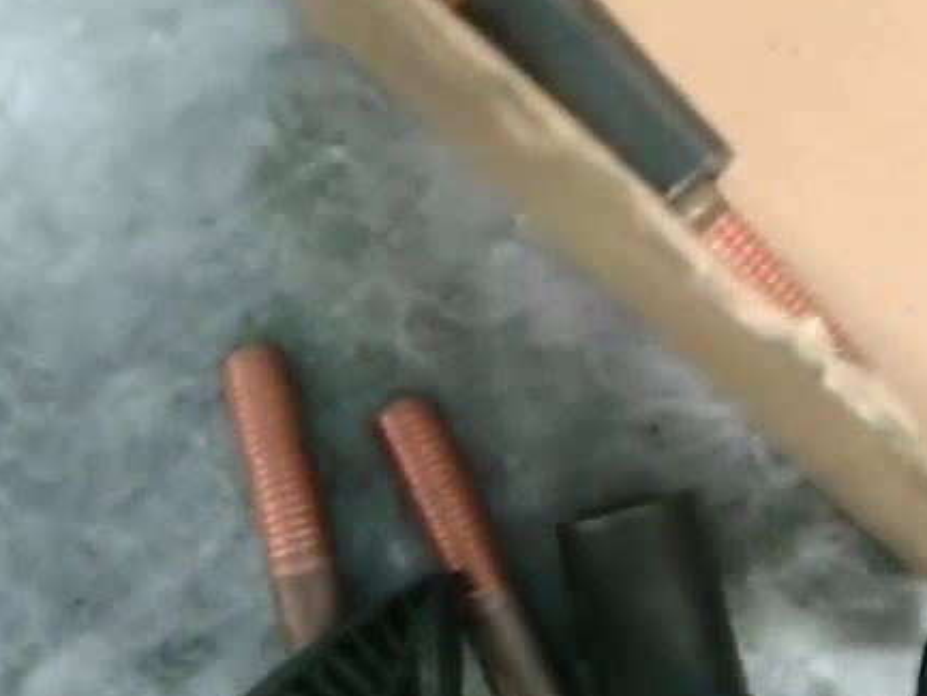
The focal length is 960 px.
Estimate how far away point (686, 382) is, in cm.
13.3
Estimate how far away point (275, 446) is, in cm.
12.4
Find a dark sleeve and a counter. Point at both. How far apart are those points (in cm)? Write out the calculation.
Dark sleeve: at (658, 647), depth ≈ 11.8 cm
Counter: at (16, 101), depth ≈ 13.5 cm
Difference in the image plane ≈ 11.3 cm
Depth difference = 13.5 - 11.8 = 1.7 cm
Total distance = √(difference in the image plane² + depth difference²) = √(11.3² + 1.7²) = 11.4 cm
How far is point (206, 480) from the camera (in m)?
0.131
